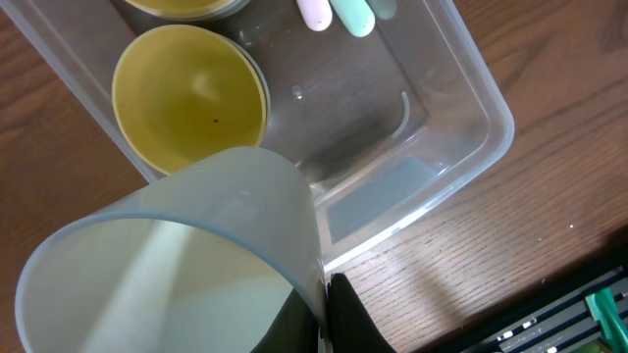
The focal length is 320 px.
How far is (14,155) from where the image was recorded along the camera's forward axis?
272mm

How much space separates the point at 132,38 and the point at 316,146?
170mm

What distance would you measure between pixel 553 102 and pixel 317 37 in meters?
0.206

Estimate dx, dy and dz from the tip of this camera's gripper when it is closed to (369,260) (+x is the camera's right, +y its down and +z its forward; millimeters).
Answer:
(51, 44, 204)

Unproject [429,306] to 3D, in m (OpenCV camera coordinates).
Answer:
(0.111, 0.127, 0.311)

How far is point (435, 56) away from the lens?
0.256m

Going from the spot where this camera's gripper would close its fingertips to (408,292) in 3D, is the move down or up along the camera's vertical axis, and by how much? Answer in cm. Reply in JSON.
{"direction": "down", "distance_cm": 7.8}

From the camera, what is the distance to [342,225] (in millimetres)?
217

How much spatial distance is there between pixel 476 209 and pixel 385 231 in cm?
14.8

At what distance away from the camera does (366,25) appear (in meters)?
0.239

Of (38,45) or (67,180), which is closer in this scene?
(38,45)

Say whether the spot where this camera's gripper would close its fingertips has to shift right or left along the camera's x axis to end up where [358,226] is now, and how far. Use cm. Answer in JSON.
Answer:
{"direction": "right", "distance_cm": 2.8}

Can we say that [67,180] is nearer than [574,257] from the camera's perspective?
Yes

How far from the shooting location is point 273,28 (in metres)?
0.251

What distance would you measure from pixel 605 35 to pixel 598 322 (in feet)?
0.832

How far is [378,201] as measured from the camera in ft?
0.706

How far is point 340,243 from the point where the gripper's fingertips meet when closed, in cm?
10.4

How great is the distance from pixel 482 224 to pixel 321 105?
182 millimetres

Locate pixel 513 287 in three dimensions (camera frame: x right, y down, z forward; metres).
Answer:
(0.192, 0.108, 0.307)

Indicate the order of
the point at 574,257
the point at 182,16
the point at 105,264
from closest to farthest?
the point at 105,264, the point at 182,16, the point at 574,257

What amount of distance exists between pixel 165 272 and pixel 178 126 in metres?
0.106

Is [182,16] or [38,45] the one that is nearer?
[38,45]

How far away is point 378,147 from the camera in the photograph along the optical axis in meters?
0.273

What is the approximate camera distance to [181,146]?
19.3cm

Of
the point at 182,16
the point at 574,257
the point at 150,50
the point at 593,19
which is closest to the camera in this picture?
the point at 150,50

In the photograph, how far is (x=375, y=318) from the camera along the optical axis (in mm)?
313

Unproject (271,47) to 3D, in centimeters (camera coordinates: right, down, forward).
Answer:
(-3.6, -10.4, 25.4)
